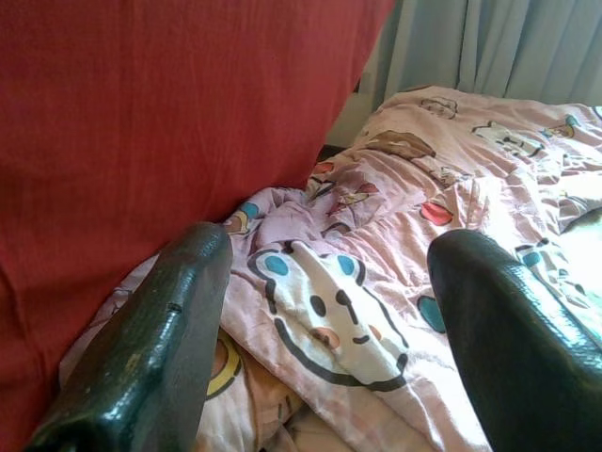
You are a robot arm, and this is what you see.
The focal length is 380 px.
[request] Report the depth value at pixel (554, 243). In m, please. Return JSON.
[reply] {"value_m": 0.619}
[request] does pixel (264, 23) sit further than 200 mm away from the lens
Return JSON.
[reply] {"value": true}
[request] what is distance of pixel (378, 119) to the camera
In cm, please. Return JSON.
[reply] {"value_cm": 116.7}
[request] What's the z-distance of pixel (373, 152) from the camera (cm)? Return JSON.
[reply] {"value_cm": 90.8}
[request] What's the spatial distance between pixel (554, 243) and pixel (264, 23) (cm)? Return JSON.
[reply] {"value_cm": 56.7}
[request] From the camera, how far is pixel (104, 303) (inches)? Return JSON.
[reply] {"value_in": 16.0}
